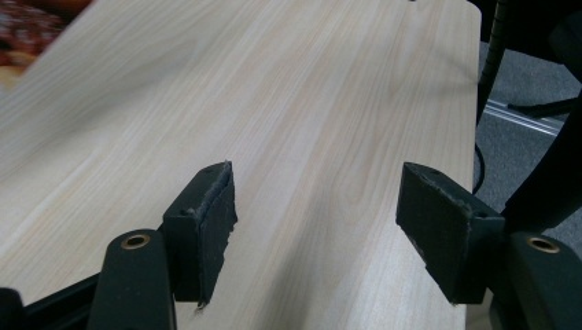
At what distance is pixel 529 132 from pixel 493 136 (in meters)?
0.153

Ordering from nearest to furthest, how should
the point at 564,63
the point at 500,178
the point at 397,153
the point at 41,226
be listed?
1. the point at 41,226
2. the point at 397,153
3. the point at 564,63
4. the point at 500,178

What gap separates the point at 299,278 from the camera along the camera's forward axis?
0.497ft

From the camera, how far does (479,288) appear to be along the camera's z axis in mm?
72

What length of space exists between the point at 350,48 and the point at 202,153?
6.39 inches

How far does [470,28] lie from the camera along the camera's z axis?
297 millimetres

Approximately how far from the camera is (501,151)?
1.048m

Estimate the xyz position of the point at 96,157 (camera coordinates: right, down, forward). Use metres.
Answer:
(-0.118, -0.004, 0.180)

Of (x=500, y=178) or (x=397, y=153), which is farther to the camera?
(x=500, y=178)

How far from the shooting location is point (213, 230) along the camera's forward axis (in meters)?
0.080

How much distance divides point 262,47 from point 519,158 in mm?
1147

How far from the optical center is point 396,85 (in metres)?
0.239

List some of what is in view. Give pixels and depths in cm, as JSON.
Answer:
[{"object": "bare wooden table", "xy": [288, 88], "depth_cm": 22.7}]

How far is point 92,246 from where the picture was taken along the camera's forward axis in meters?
0.151

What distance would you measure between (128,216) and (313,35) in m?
0.211

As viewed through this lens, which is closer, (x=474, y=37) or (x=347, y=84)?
(x=347, y=84)

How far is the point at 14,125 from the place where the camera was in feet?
0.615

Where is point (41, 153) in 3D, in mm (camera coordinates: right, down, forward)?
(-150, -7, 178)
